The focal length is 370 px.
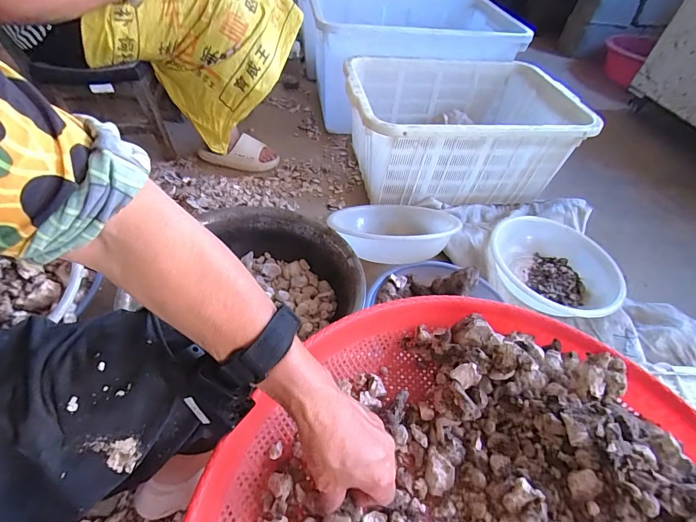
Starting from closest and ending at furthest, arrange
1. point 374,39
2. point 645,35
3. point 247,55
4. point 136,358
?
1. point 136,358
2. point 247,55
3. point 374,39
4. point 645,35

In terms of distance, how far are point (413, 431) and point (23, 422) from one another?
0.332 m

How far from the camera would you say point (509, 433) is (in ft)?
1.269

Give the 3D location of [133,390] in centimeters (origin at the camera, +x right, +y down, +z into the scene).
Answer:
(-16.8, 10.2, 29.2)

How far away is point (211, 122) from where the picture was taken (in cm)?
105.0

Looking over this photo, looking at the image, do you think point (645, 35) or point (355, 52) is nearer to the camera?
point (355, 52)

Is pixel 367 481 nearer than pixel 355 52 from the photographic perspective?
Yes

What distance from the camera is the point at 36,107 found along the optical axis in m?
0.179

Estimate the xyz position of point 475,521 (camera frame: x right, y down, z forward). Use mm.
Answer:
(118, 240, 343)

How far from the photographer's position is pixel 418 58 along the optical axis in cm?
114.1

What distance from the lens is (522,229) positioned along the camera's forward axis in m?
0.959

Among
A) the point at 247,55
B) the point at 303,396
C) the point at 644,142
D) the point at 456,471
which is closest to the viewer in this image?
the point at 303,396

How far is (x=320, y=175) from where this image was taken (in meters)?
1.176

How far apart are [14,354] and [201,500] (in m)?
0.187

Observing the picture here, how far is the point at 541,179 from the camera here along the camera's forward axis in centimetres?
106.8

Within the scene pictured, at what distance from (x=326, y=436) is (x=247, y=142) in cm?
106.8

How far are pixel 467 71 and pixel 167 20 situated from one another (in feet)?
2.814

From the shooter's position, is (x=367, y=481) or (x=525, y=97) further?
(x=525, y=97)

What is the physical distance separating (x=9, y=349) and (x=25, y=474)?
0.097m

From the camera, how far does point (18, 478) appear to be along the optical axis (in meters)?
0.273

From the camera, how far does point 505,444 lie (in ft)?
1.236

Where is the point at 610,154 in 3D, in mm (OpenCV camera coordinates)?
(1084, -438, 1537)

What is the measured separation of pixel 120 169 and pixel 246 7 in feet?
3.114
